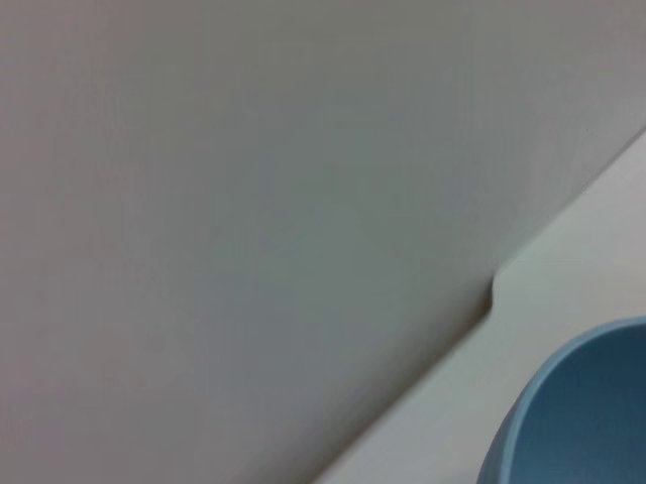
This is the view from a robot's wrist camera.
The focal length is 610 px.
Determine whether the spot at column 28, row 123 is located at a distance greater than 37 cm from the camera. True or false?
False.

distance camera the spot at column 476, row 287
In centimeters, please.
47.0 cm.

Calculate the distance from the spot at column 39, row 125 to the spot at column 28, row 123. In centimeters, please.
0.4 cm.

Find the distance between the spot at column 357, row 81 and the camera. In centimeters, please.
30.4 cm.

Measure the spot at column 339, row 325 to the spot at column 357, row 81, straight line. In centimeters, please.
14.0 cm.

